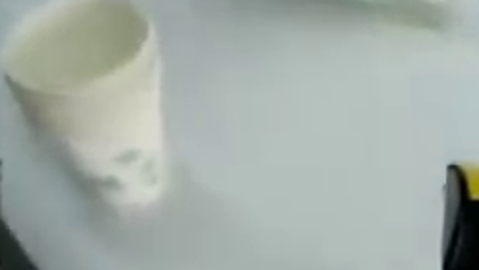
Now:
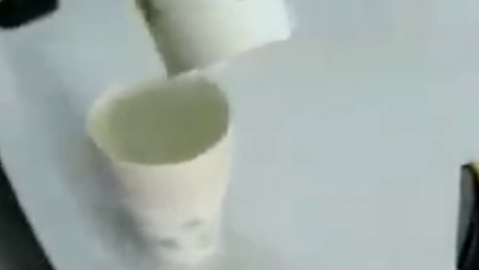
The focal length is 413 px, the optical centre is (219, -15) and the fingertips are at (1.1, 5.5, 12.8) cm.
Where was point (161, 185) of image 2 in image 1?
[81, 115]
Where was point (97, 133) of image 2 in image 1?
[9, 63]
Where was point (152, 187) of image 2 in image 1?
[76, 119]
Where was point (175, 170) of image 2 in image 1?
[91, 96]
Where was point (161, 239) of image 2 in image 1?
[102, 179]
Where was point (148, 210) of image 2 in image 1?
[76, 145]
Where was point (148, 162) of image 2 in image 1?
[61, 86]
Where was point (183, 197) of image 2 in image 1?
[110, 127]
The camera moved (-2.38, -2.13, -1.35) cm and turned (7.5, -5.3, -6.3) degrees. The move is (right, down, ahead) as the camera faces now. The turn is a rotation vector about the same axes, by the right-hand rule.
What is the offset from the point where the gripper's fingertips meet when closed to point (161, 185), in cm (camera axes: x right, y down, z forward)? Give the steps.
Match in image 1: (81, 115)
Lens distortion: too large to triangulate
Depth by eye ≈ 17.1 cm
Right of the camera ≈ -2.6 cm
Down from the camera ≈ 9.1 cm
Offset = (right, down, depth) − fingertips = (-2.6, 9.1, 17.1) − (1.1, 5.5, 12.8) = (-3.7, 3.6, 4.3) cm
Would closing now pinch that exact spot? no
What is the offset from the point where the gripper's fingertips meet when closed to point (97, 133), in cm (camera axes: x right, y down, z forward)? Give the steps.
Match in image 1: (9, 63)
Lens distortion: too large to triangulate
Depth by eye ≈ 19.3 cm
Right of the camera ≈ -6.2 cm
Down from the camera ≈ 7.5 cm
Offset = (right, down, depth) − fingertips = (-6.2, 7.5, 19.3) − (1.1, 5.5, 12.8) = (-7.3, 2.0, 6.5) cm
Would closing now pinch that exact spot? no
